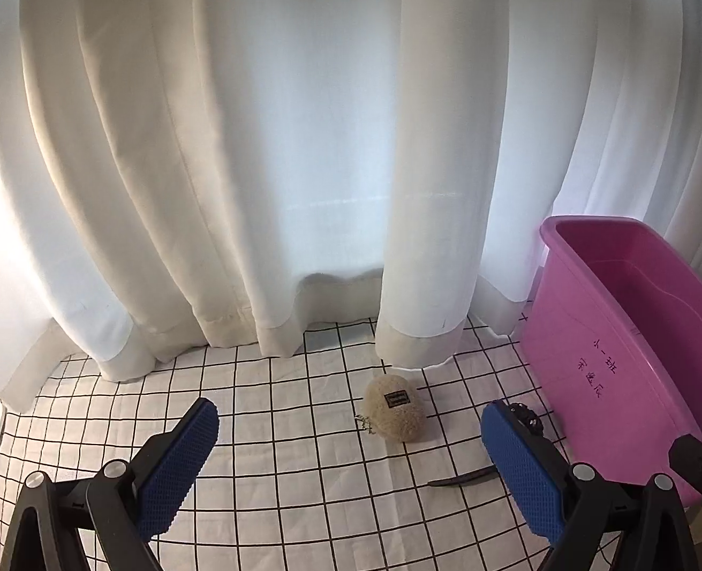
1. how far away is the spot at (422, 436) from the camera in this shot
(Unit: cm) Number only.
32.9
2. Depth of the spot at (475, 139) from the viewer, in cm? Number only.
21.6
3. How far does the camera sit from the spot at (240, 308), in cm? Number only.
38.1
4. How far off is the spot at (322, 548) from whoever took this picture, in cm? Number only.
23.7
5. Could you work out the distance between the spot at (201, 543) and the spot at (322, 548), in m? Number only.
0.126
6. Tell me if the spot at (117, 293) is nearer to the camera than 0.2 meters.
No.
